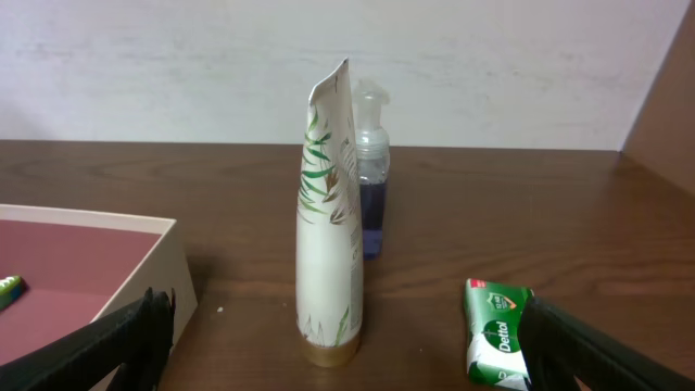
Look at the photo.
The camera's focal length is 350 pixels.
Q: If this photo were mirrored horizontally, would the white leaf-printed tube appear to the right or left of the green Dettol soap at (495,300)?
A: right
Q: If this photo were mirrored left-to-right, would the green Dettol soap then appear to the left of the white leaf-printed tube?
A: yes
